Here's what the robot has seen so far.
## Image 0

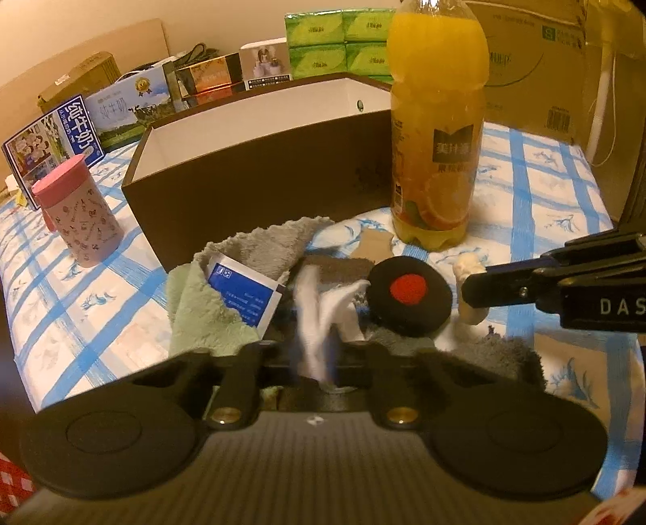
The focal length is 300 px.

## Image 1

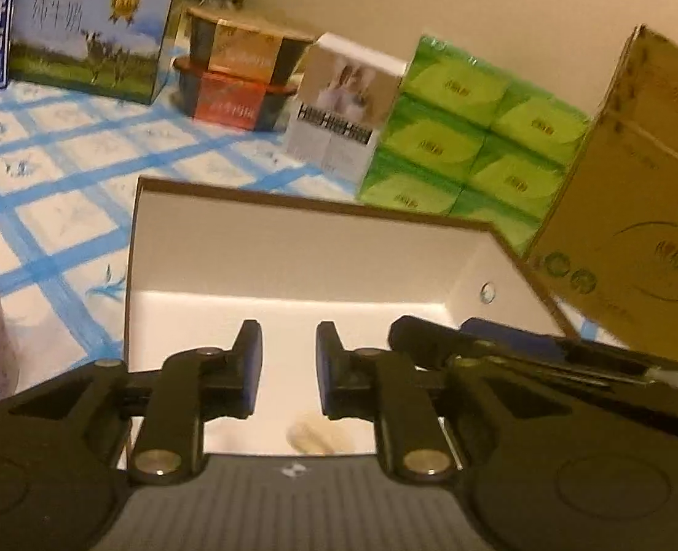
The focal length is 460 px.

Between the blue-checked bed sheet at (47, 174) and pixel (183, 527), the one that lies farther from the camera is the blue-checked bed sheet at (47, 174).
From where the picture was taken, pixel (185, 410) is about 75 millimetres away.
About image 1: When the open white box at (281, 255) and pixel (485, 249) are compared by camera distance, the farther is pixel (485, 249).
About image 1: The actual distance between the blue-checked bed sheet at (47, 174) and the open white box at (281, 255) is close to 303 millimetres.
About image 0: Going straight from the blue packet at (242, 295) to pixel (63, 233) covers 320 millimetres.
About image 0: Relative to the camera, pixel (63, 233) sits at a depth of 296 millimetres.
